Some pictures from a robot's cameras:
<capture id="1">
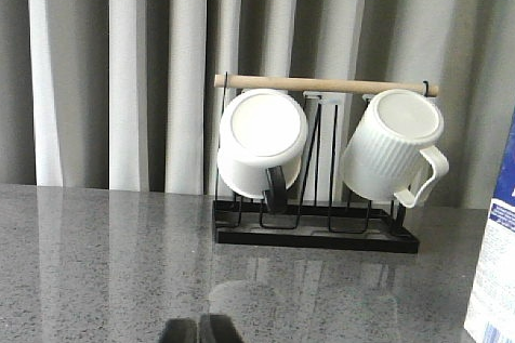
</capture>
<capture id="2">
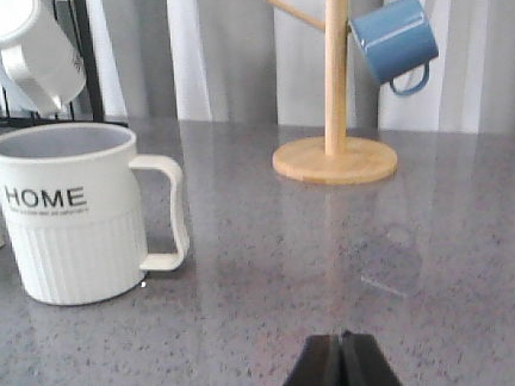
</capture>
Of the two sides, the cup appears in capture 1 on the right.
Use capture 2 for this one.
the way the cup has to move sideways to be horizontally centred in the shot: right.
